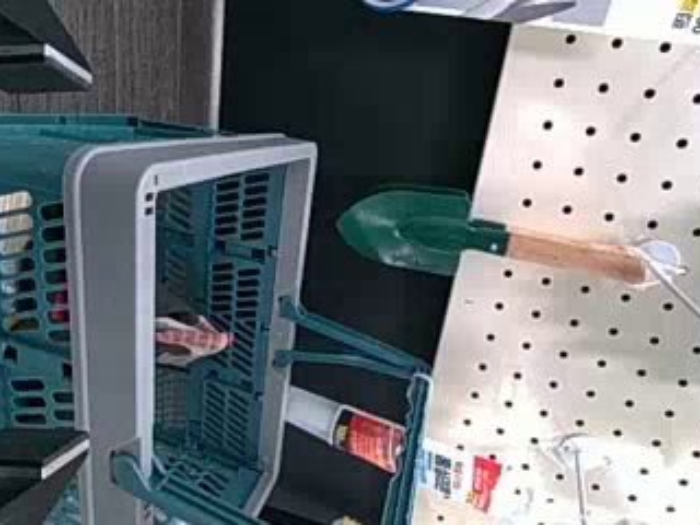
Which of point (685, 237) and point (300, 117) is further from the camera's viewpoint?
point (300, 117)

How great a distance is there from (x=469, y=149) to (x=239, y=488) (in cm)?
35.5

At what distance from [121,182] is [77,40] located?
221 millimetres

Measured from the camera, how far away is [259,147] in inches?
9.93

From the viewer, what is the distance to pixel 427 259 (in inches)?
15.51

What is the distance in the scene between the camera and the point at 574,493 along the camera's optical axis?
46.9 centimetres

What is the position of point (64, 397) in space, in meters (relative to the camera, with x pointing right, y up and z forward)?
(-0.132, -0.062, 0.209)

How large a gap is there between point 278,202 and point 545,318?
256 millimetres

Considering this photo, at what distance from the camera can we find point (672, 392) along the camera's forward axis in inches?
16.65

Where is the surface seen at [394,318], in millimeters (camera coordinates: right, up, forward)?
(46, -59, 504)

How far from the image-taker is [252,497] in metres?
0.38

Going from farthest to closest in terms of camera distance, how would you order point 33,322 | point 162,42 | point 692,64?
point 162,42
point 692,64
point 33,322

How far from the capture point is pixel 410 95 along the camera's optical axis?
0.44 meters

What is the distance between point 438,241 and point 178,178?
248 mm

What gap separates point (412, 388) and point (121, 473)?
0.22 m

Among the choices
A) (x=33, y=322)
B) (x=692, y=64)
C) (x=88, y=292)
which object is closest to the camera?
(x=88, y=292)

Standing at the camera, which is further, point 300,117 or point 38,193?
point 300,117

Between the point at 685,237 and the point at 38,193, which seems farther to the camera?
the point at 685,237

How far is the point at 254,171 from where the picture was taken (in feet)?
1.21

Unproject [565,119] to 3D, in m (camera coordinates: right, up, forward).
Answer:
(0.168, 0.112, 0.380)

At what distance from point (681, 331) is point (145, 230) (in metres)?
0.43

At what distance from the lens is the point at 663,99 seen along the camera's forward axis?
1.192ft

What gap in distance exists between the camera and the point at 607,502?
1.502 feet
